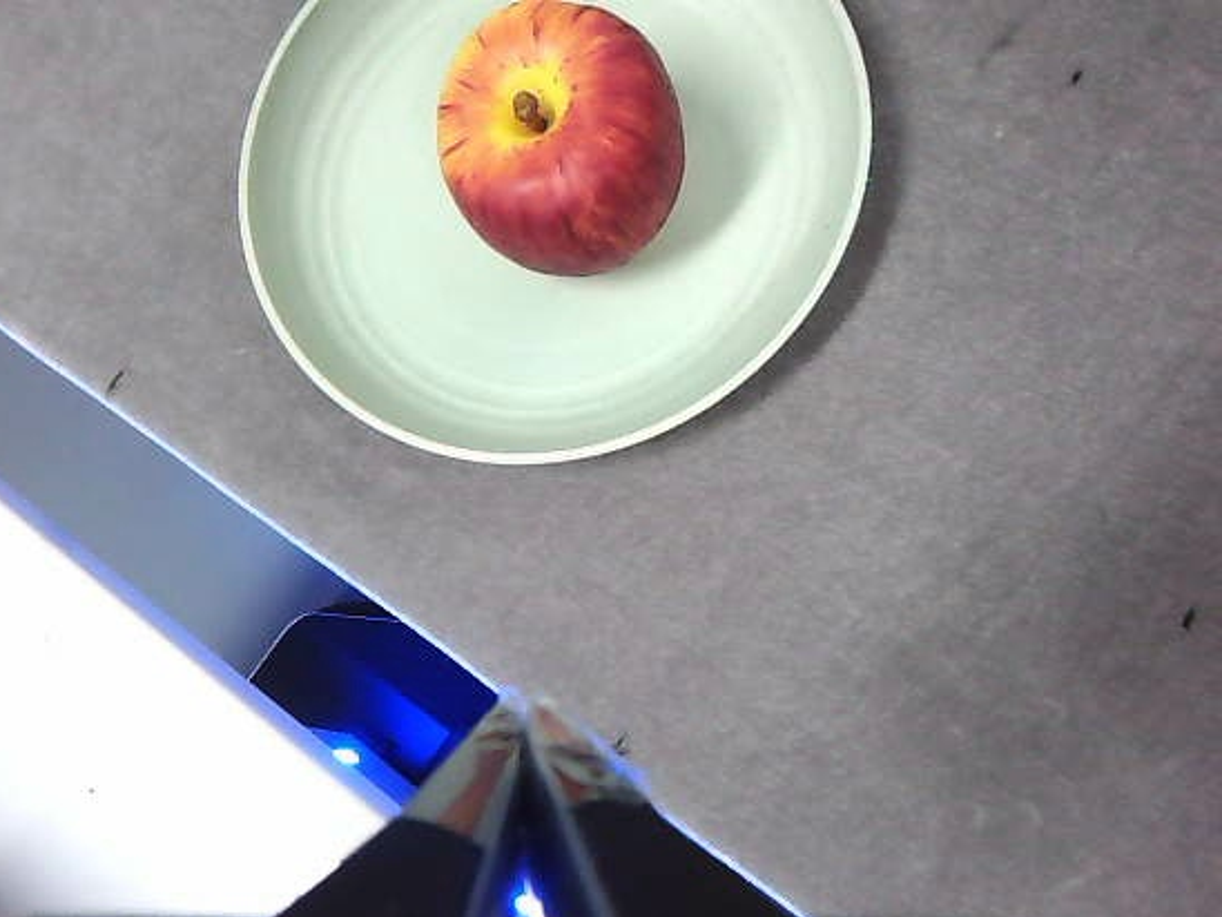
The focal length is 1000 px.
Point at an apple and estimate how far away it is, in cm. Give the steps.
Position in the image: (560, 117)
Edge pixels: (438, 137), (681, 137)
Span in pixels = 681 - 438 = 243 px
True span ≈ 6.7 cm
Depth = focal length * true span / span in pixels = 1000 * 6.7 / 243 = 27.6 cm
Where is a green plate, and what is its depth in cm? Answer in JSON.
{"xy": [467, 355], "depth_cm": 33.1}
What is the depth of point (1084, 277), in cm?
29.9
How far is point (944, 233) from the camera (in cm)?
31.0
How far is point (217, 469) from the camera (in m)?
0.351
